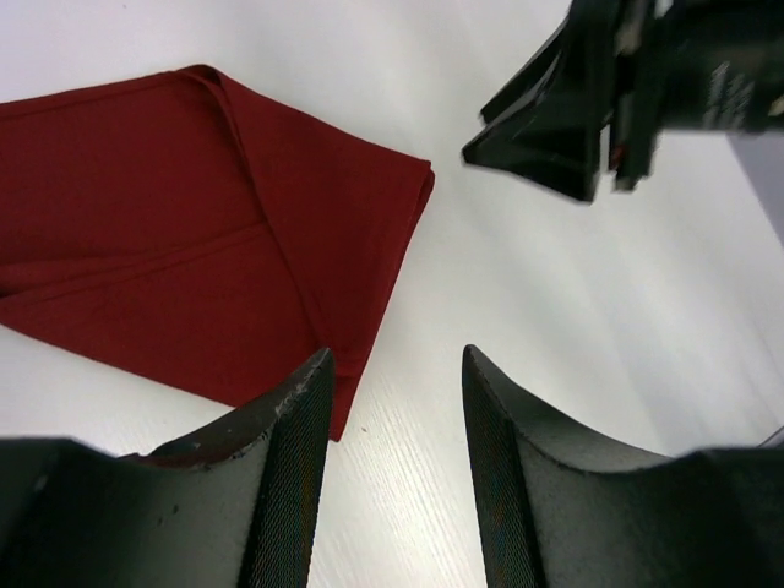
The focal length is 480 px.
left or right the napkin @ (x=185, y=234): Left.
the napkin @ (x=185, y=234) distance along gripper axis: 18.0 cm.
